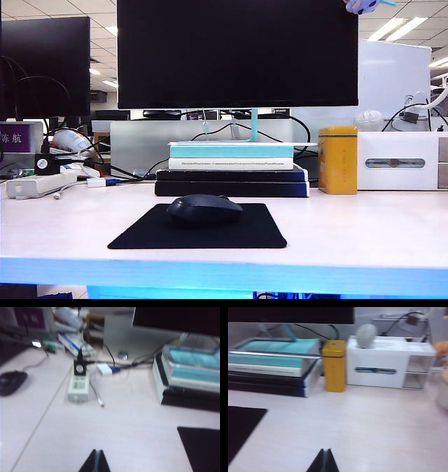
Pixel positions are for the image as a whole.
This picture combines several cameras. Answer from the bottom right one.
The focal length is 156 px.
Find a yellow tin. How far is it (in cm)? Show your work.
Pixel: (333, 365)
Endpoints: (333, 391), (333, 340)
Span in the image = 391 − 340 = 51 px
True span ≈ 15.2 cm
Depth = focal length × true span ÷ span in the image = 156 × 15.2 ÷ 51 = 46.5 cm
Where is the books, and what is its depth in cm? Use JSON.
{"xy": [269, 365], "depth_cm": 47.7}
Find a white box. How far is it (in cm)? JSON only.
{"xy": [389, 363], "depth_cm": 44.3}
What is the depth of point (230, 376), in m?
0.485
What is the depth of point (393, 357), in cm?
43.0
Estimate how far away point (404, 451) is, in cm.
30.8
